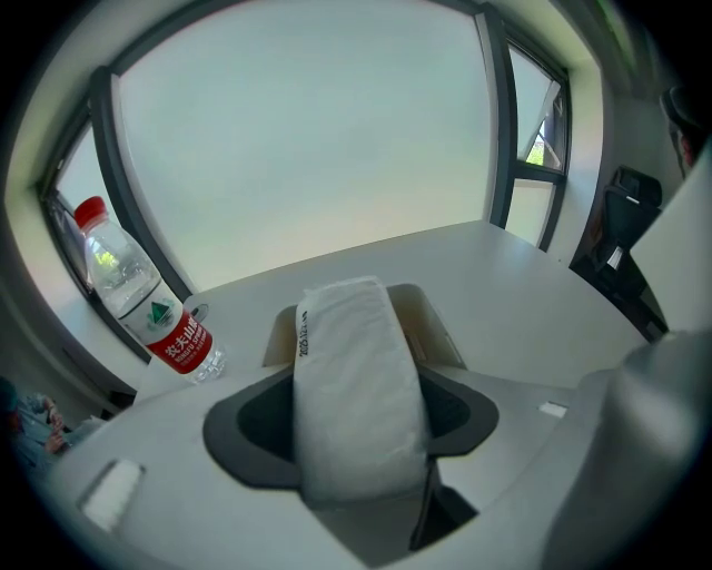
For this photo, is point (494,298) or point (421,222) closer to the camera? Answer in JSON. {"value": "point (494,298)"}
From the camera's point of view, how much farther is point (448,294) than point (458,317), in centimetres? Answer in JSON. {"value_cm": 2.8}
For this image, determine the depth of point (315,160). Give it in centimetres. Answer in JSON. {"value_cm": 50.3}
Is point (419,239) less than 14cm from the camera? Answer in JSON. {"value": false}
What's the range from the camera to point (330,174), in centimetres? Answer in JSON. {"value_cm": 54.3}
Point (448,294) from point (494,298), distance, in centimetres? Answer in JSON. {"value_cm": 5.8}
